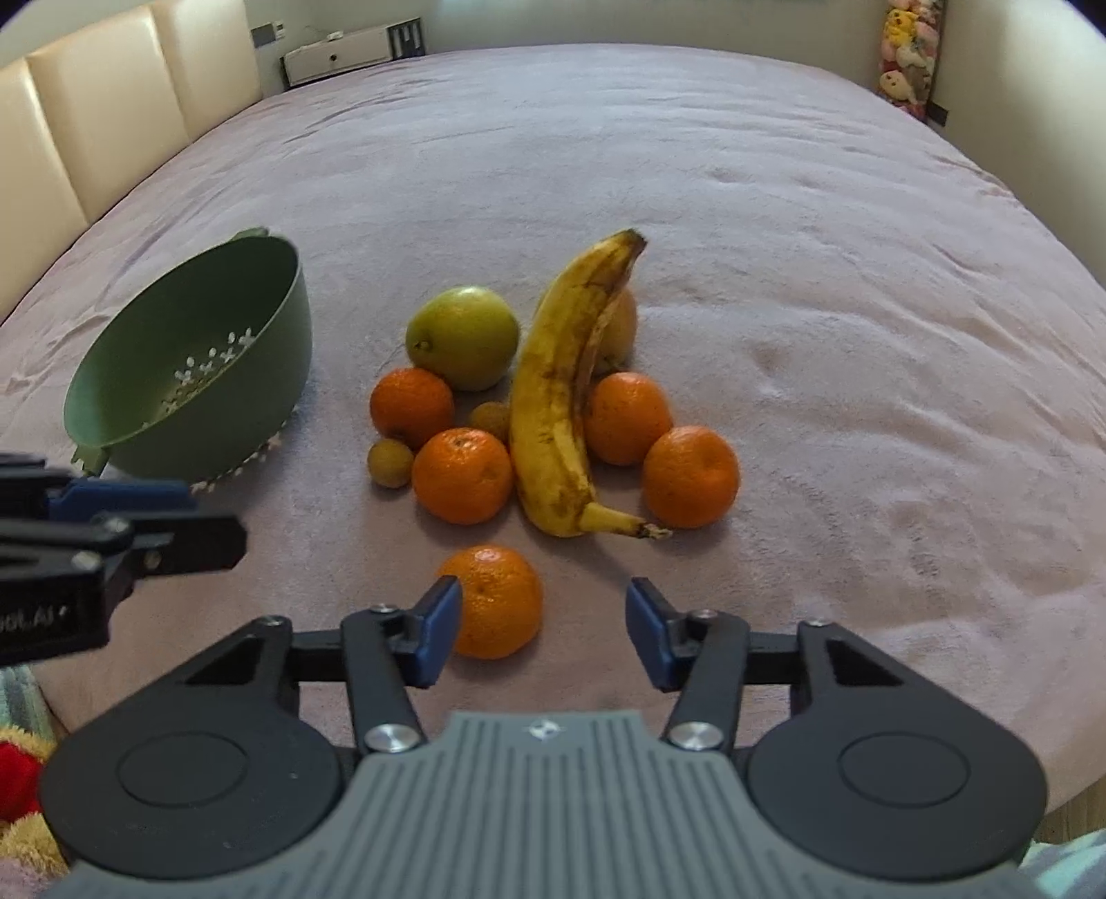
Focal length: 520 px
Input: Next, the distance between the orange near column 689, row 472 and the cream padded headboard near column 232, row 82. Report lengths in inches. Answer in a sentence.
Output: It comes to 73.8 inches.
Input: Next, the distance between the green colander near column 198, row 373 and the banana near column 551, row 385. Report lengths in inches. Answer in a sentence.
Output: It comes to 12.0 inches.
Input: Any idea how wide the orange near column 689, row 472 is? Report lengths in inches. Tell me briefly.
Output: About 1.8 inches.
